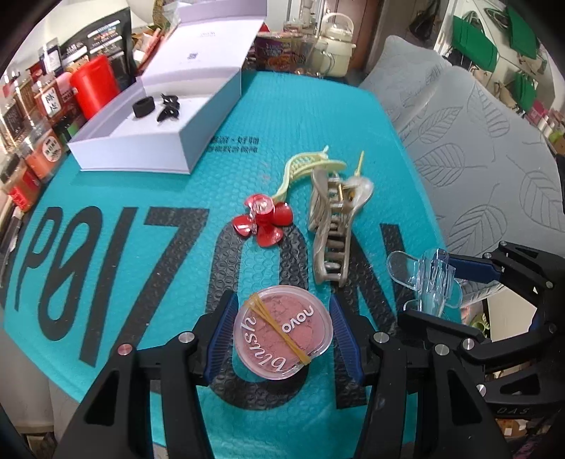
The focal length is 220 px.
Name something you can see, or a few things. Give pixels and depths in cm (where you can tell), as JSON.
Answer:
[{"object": "grey leaf-patterned cushion", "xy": [476, 117]}, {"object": "pale yellow clip", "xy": [303, 165], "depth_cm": 21.8}, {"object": "red canister", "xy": [94, 86]}, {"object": "black ring", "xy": [142, 105]}, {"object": "red flower clip", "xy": [263, 219], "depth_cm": 18.0}, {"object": "round pink blush compact", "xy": [282, 332], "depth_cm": 10.4}]

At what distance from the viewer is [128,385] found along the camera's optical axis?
0.147ft

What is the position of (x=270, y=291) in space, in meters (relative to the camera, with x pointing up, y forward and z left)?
(-0.028, 0.114, 0.006)

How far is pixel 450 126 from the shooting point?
28.5 centimetres

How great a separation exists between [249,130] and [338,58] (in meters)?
0.377

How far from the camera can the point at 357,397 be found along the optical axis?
12.4 cm

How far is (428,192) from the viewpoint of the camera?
330mm

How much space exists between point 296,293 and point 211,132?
9.55 inches

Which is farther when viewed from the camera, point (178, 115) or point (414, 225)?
point (178, 115)

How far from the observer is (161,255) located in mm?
175

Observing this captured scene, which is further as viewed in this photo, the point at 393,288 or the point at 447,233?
the point at 447,233

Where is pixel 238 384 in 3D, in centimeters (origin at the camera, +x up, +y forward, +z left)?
(-10.6, 13.0, 3.1)

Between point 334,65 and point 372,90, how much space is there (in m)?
0.332

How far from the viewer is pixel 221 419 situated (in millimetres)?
112

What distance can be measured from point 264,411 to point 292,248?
137mm

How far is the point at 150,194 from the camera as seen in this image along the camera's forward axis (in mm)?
207

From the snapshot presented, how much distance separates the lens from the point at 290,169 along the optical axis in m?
0.211

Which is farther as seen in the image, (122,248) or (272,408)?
(122,248)
